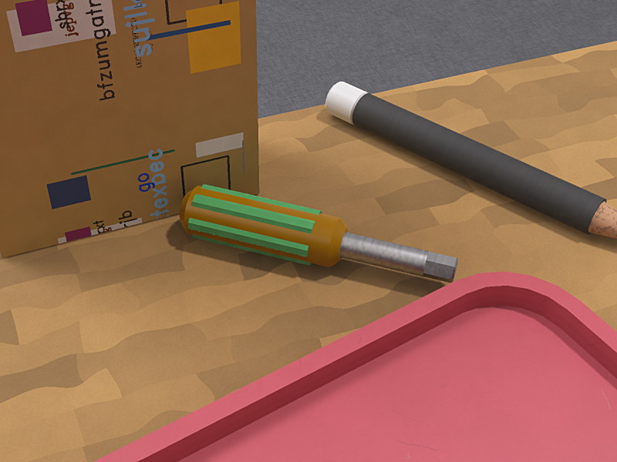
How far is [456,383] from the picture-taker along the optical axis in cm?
27.8

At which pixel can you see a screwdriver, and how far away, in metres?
(298, 233), 0.307 metres

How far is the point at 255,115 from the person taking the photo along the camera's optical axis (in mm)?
319

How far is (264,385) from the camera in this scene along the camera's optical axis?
0.867 ft

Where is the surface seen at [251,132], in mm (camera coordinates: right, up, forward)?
(-20, 35, 324)

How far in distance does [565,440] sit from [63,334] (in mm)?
158

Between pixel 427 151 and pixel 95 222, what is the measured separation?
12.8 cm

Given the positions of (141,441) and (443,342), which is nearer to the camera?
(141,441)

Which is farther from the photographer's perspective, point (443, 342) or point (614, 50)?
point (614, 50)

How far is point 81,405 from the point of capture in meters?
0.273

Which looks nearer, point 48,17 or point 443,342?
point 48,17

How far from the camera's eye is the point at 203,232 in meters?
0.315

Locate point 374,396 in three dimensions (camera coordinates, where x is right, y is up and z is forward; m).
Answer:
(0.020, -0.050, 0.274)

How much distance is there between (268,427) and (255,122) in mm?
111

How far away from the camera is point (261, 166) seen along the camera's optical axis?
357mm

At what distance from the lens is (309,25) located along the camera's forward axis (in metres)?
1.949

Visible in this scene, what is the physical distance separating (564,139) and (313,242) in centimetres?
13.1

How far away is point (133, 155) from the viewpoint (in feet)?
1.017
